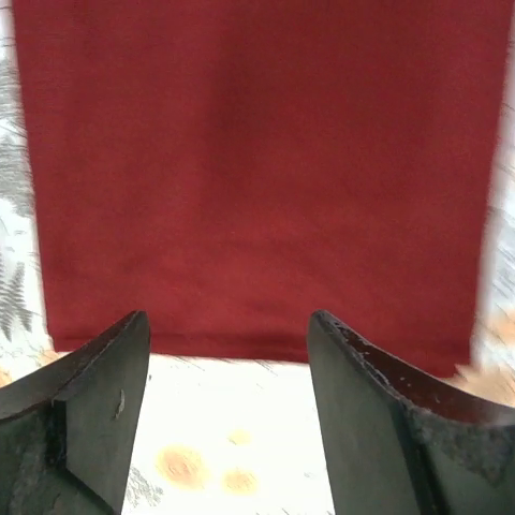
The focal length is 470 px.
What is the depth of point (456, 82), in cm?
21.4
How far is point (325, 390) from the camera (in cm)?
12.1
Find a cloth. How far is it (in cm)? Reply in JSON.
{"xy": [262, 142], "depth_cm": 23.7}
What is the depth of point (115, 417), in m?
0.105
